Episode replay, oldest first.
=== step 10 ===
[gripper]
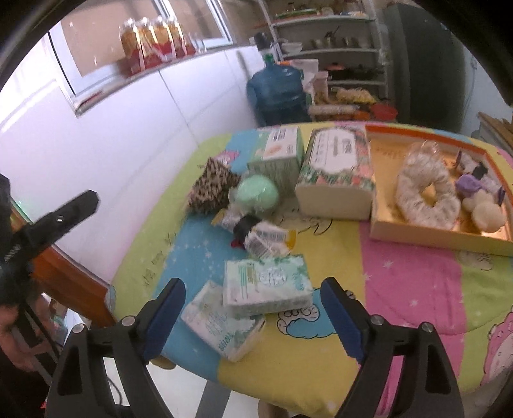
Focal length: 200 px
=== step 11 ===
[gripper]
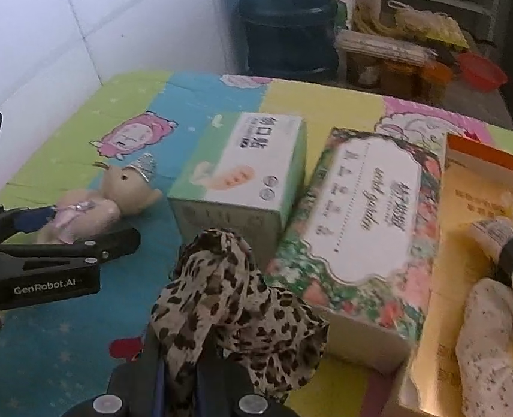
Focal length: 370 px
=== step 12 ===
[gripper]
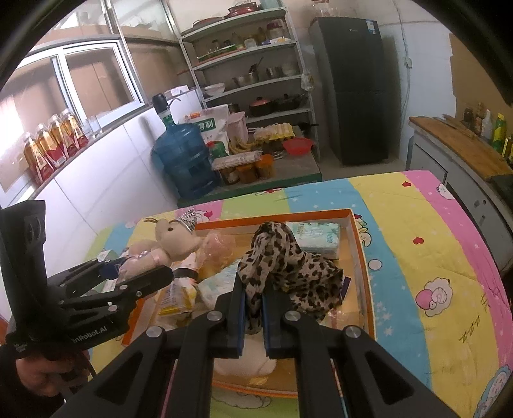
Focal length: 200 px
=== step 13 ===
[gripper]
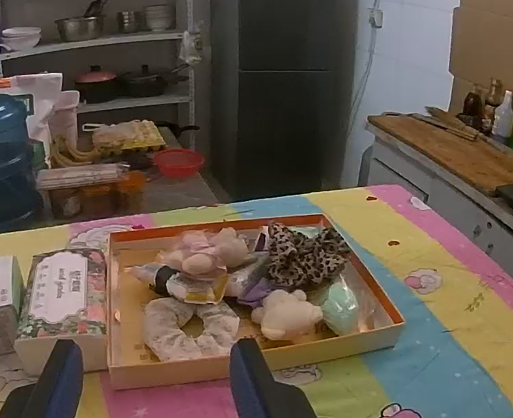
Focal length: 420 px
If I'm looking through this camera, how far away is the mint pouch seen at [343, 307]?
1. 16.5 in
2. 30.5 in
1
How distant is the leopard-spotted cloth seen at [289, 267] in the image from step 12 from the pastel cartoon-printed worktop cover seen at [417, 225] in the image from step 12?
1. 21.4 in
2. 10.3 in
2
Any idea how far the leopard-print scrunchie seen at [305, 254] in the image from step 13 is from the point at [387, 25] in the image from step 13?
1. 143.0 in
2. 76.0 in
2
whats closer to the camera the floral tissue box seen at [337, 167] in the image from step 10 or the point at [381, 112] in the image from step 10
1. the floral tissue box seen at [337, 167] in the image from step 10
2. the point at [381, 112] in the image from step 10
1
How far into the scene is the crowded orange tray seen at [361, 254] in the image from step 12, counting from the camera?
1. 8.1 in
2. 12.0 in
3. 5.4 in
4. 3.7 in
1
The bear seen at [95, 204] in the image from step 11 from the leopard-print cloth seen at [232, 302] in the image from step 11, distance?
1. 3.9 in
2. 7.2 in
2
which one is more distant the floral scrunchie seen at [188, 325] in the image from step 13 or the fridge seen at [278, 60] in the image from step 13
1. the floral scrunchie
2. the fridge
2
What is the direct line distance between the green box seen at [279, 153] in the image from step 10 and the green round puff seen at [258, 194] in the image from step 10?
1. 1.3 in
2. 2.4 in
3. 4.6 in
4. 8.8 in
2
